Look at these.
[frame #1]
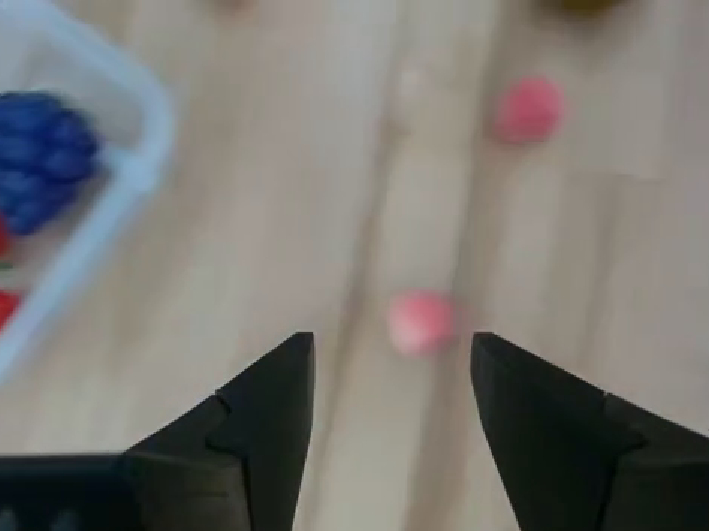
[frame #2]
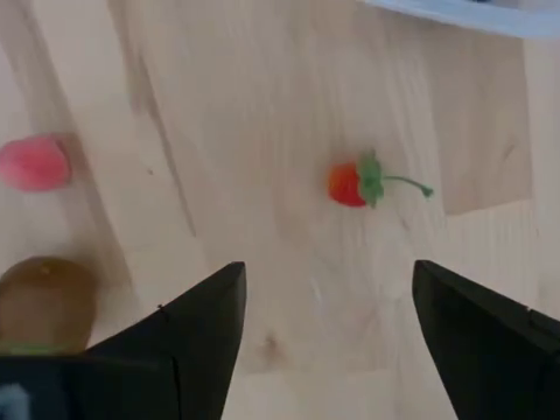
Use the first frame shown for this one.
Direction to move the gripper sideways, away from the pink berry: left.
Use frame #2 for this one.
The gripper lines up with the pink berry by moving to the left.
